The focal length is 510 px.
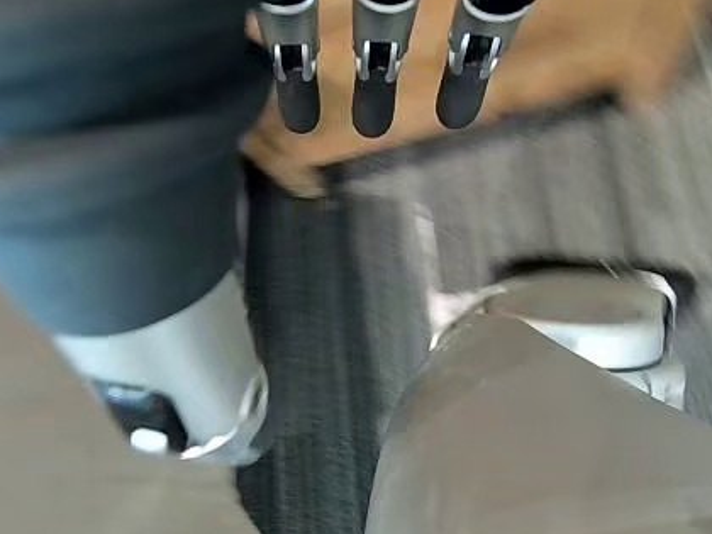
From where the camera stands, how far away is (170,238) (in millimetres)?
92

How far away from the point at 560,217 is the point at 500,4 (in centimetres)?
54.1

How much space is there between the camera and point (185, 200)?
0.087 m

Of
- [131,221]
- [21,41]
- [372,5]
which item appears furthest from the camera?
[372,5]

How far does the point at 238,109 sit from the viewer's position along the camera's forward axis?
0.076 m

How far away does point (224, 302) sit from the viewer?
0.116 meters

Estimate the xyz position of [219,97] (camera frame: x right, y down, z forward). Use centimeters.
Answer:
(-2.0, -2.5, 7.3)

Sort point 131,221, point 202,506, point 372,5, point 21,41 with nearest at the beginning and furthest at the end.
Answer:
point 21,41
point 131,221
point 372,5
point 202,506

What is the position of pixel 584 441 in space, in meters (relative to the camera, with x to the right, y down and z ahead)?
(0.074, 0.057, 0.172)

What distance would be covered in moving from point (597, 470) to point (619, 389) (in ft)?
0.166

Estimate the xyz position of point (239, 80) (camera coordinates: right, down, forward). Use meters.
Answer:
(-0.017, -0.028, 0.074)

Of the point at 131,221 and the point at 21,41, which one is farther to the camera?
the point at 131,221

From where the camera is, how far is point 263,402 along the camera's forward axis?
0.140 metres

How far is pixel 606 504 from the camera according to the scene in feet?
0.481

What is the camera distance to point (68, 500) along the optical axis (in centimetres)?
44.4

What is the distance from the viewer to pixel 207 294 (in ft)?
0.361

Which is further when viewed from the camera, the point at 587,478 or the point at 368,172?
the point at 368,172

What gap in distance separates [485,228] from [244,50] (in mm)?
592

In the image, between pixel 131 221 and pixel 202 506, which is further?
pixel 202 506

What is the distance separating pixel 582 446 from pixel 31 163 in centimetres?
17.1

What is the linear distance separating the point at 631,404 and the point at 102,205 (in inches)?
7.36

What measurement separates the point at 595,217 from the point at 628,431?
0.482m

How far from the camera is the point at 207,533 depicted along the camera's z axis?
0.511m
